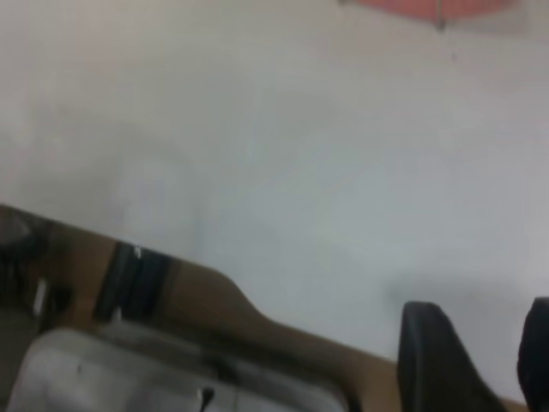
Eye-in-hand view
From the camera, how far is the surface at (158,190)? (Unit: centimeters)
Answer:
Looks like 44.5 cm.
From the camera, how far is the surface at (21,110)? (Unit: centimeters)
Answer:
Looks like 47.5 cm.
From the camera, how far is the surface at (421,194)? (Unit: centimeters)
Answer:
Looks like 40.8 cm.
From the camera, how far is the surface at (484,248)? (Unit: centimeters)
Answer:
Looks like 39.6 cm.
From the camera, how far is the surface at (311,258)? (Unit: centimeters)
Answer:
Looks like 41.6 cm.
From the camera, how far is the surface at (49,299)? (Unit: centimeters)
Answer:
Looks like 128.3 cm.
